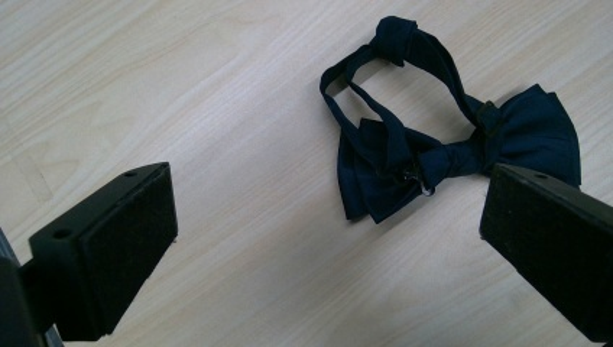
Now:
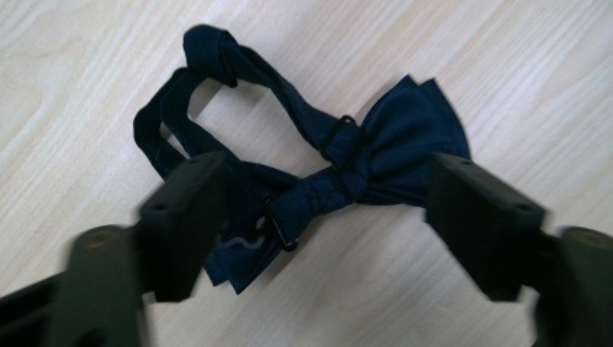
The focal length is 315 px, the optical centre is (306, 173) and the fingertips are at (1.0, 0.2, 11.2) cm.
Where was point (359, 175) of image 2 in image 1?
[496, 149]
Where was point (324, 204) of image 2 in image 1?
[460, 166]
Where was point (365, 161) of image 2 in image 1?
[500, 139]
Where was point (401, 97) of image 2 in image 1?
[530, 98]
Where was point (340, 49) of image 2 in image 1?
[479, 59]
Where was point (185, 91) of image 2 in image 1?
[357, 65]
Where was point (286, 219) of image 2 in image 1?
[430, 169]
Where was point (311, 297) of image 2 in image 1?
[423, 248]
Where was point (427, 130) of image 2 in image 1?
[548, 127]
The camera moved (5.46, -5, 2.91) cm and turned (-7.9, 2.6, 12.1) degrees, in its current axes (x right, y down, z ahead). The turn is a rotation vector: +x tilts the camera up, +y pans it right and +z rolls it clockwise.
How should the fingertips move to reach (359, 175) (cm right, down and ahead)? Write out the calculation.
Same point in image 1: (496, 149)
Lens distortion: small
With the camera's turn undone = (496, 149) rotated by (7.9, -2.6, -12.1) degrees = (468, 68)
Shift in x = 468 − 359 = 109 px
Pixels from centre = 468 − 306 = 162 px
Depth = (focal length × move right − pixels from centre × move ahead) ÷ shift = (315 × 5.46 − 162 × 2.91) ÷ 109 = (1719.9 − 471.42) ÷ 109 = 1248.48 ÷ 109 = 11.5 cm
Right of the camera = (x − centre x) × depth ÷ focal length = (359 − 306) × 11.5 ÷ 315 = 1.9 cm
Down from the camera = (y − centre y) × depth ÷ focal length = (175 − 173) × 11.5 ÷ 315 = 0.1 cm
Offset = (right, down, depth) − fingertips = (1.9, 0.1, 11.5) − (1.0, 0.2, 11.2) = (0.9, -0.1, 0.3) cm
Between the fingers? yes
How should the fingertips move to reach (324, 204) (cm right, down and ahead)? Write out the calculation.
Same point in image 1: (460, 166)
Lens distortion: small
With the camera's turn undone = (460, 166) rotated by (7.9, -2.6, -12.1) degrees = (436, 92)
Shift in x = 436 − 324 = 112 px
Pixels from centre = 436 − 306 = 130 px
Depth = (focal length × move right − pixels from centre × move ahead) ÷ shift = (315 × 5.46 − 130 × 2.91) ÷ 112 = (1719.9 − 378.3) ÷ 112 = 1341.6 ÷ 112 = 12.0 cm
Right of the camera = (x − centre x) × depth ÷ focal length = (324 − 306) × 12.0 ÷ 315 = 0.7 cm
Down from the camera = (y − centre y) × depth ÷ focal length = (204 − 173) × 12.0 ÷ 315 = 1.2 cm
Offset = (right, down, depth) − fingertips = (0.7, 1.2, 12.0) − (1.0, 0.2, 11.2) = (-0.3, 1.0, 0.8) cm
Between the fingers? maybe
